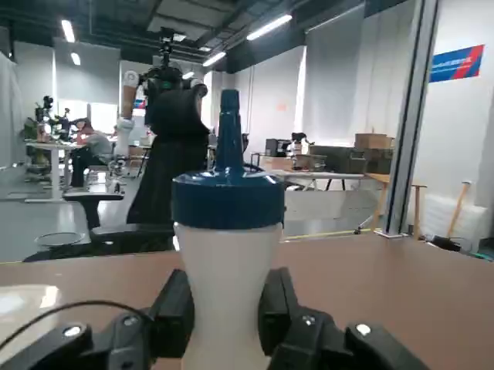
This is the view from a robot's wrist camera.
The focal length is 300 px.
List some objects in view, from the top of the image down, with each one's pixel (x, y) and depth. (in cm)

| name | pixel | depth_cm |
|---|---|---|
| blue red banner | [460, 64] | 301.2 |
| cardboard box | [362, 140] | 296.7 |
| black office chair | [179, 146] | 114.7 |
| white desk | [53, 147] | 370.8 |
| cardboard box | [267, 163] | 250.1 |
| white desk | [312, 176] | 228.2 |

